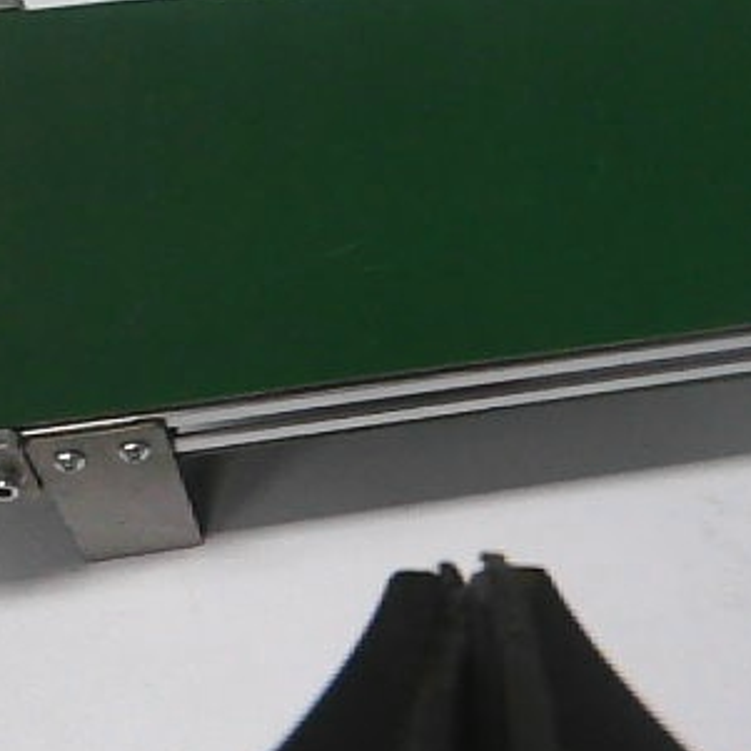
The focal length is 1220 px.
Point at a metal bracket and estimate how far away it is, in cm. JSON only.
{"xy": [111, 475], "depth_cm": 31.7}
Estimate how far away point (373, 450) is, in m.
0.38
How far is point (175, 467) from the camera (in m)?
0.32
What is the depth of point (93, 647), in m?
0.34
